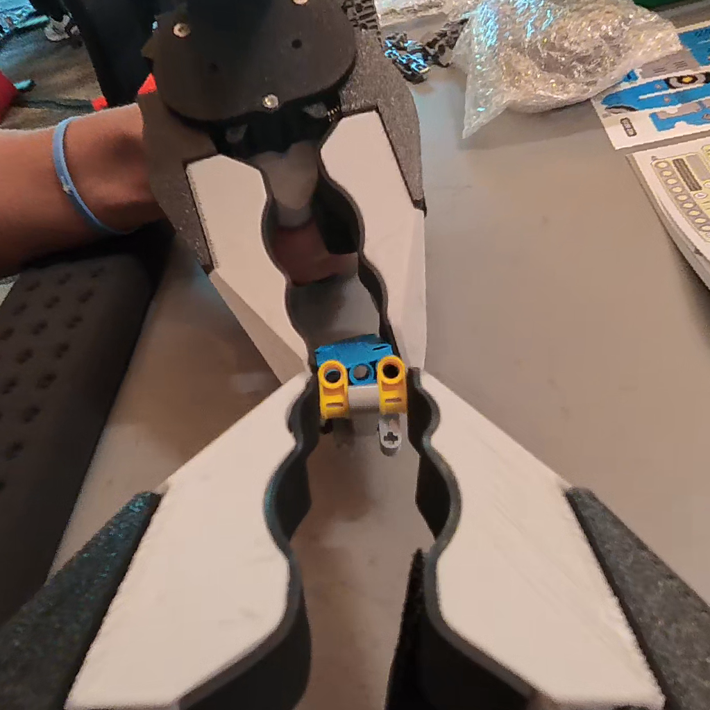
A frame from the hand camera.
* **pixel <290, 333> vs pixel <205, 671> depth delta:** 0.121 metres
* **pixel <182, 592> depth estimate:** 0.073 metres
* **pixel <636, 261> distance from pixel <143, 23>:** 1.125 metres
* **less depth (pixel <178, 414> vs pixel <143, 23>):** pixel <178, 414>
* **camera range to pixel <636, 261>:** 0.281 metres
